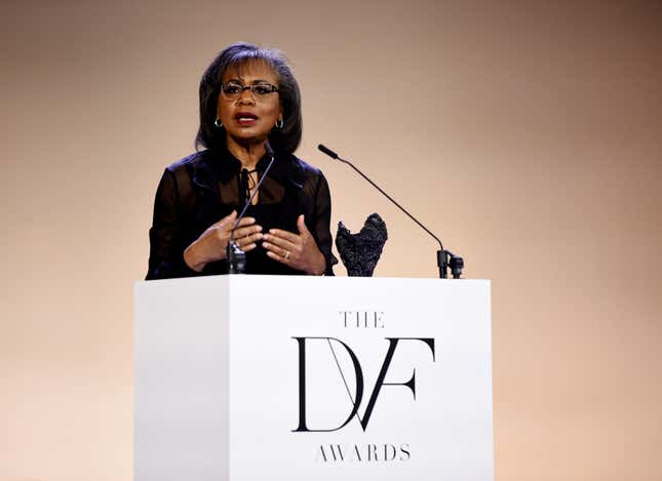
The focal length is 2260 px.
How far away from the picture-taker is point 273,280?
473 cm

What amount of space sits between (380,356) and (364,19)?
5.40 meters

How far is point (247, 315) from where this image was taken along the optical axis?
4.66 metres

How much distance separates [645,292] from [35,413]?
3022 mm

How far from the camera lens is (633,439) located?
34.4 feet

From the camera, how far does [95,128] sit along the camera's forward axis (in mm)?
9602

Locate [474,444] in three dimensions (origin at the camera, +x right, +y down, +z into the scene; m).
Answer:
(0.33, 0.46, 5.12)

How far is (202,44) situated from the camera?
983 centimetres

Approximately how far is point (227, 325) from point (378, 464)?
1.72 ft

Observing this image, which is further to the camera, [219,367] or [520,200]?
[520,200]

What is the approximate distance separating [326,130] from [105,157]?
1027 millimetres

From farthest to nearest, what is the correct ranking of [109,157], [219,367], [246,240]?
[109,157]
[246,240]
[219,367]

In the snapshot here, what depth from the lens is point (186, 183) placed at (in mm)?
6121

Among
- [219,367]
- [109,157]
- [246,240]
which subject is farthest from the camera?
[109,157]

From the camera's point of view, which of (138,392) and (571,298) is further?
(571,298)

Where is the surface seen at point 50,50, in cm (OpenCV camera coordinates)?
(-119, -81, 958)

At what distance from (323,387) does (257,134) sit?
1589 mm

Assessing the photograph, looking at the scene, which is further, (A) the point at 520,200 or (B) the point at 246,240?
(A) the point at 520,200

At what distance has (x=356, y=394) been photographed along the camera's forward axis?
4.86 meters

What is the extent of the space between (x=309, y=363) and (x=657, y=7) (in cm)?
647

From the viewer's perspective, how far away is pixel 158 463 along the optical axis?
509 centimetres

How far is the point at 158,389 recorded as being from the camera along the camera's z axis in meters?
5.12

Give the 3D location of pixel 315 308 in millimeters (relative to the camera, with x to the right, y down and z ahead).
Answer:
(-33, 145, 4816)
